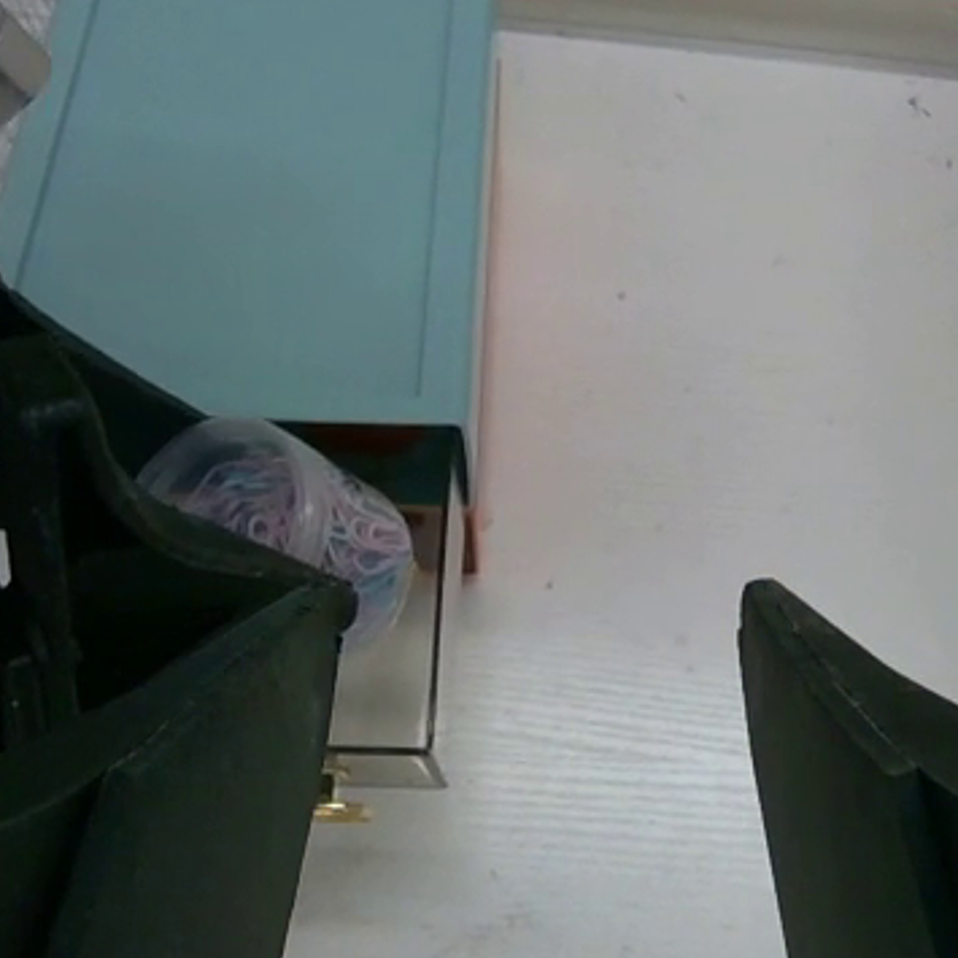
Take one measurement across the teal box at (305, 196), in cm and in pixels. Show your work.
Real size ≈ 16.1 cm
Edge pixels: (6, 182), (483, 205)
Apparent size = sqrt((483 - 6)^2 + (205 - 182)^2) = 478 px
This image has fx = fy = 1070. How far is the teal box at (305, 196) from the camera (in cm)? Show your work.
Distance = focal length * real size / apparent size = 1070 * 16.1 / 478 = 36.0 cm
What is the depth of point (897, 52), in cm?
61.9
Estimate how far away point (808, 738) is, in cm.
10.6
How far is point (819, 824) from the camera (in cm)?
10.2
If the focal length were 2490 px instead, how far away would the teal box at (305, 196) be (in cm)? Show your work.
Distance = focal length * real size / apparent size = 2490 * 16.1 / 478 = 83.9 cm
